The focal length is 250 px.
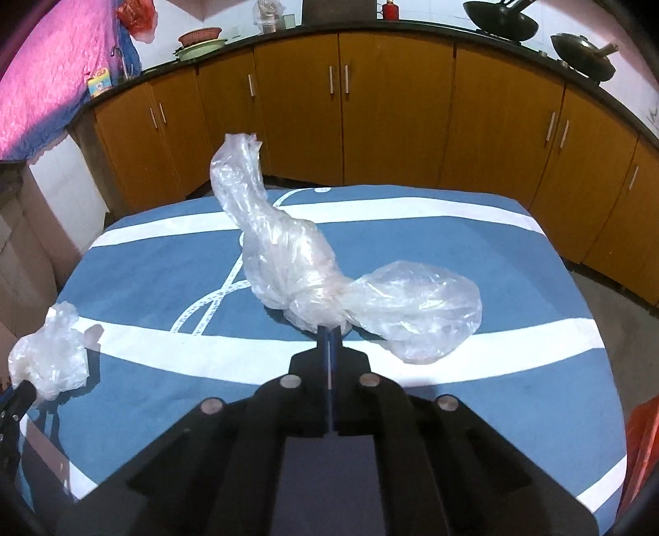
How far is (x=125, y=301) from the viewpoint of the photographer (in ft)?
0.544

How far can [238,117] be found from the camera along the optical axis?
98.2 cm

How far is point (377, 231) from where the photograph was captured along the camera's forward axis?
19.8 cm

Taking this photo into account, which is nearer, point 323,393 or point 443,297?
point 323,393

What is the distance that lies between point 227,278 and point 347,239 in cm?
9.6

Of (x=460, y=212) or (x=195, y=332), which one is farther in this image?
(x=460, y=212)

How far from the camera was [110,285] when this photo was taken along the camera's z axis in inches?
7.02

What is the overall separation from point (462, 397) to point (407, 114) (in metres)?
0.856

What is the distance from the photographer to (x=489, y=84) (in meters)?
0.492

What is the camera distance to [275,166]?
1.115 meters

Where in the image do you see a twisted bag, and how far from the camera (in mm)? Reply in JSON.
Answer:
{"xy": [284, 252], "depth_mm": 125}

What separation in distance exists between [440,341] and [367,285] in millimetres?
47

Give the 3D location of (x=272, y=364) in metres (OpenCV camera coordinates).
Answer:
(-0.031, 0.053, 0.132)

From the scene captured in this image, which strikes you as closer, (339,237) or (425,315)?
(425,315)

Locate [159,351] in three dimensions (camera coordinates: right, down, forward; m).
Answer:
(-0.114, 0.055, 0.137)

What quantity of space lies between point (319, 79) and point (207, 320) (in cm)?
92.0

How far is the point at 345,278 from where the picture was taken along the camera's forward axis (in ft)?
0.420

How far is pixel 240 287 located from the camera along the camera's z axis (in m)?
0.171
